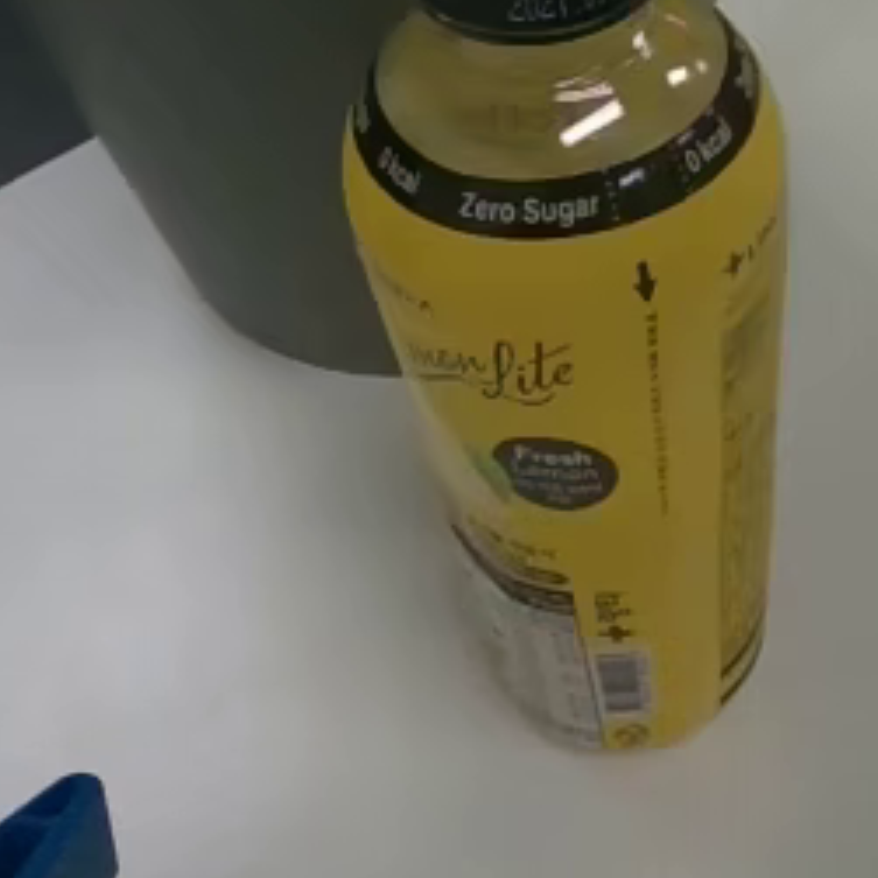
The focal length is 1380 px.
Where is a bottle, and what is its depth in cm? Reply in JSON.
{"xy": [575, 222], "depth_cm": 17.0}
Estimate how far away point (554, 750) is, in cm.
30.4
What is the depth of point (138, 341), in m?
0.38
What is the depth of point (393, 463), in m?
0.35
